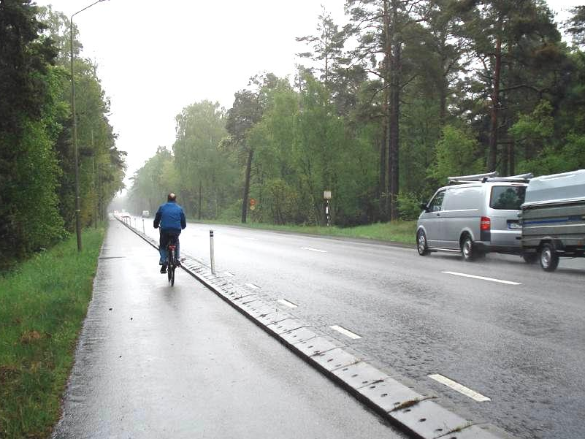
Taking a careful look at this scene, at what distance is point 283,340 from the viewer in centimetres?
682

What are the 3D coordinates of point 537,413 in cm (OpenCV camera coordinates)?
(182, 144, 425)

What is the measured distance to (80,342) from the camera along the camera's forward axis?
24.0 ft

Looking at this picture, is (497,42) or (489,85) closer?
(497,42)

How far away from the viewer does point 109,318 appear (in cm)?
900

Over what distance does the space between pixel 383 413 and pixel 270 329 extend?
10.7 ft

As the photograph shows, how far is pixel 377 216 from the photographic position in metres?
50.6

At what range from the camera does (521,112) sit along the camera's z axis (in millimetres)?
29579

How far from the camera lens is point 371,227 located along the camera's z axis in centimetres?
3595

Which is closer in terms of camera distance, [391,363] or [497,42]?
[391,363]

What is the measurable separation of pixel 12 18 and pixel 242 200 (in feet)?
215

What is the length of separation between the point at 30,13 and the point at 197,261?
783 centimetres

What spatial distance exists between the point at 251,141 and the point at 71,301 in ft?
171

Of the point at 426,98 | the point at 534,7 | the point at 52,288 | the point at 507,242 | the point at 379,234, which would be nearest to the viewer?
the point at 52,288

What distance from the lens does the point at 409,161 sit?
161 feet

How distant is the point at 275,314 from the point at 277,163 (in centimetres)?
5384

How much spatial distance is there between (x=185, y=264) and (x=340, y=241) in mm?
12368

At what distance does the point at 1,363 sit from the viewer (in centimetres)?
593

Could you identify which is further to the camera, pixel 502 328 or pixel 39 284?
pixel 39 284

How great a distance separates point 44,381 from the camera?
17.3 feet

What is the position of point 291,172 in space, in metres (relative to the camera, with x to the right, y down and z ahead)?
(-0.06, -4.95, 61.60)

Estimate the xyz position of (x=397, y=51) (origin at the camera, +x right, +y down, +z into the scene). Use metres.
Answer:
(6.11, -9.74, 33.72)

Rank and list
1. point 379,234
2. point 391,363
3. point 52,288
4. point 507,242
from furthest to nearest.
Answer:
point 379,234
point 507,242
point 52,288
point 391,363
